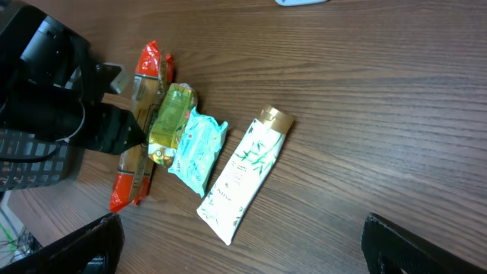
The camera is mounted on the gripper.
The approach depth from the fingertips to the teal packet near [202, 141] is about 29.1 cm.
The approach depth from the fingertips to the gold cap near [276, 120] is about 23.7 cm.
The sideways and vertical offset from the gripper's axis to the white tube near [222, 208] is 2.9 cm to the left and 17.8 cm down.
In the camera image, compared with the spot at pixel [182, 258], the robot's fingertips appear higher.
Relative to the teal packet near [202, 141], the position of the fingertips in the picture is lower.
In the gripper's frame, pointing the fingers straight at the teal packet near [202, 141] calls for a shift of 6.6 cm to the left and 10.4 cm down.
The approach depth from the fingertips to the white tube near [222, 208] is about 21.5 cm.
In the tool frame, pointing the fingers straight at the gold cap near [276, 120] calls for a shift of 4.5 cm to the right and 4.7 cm down.
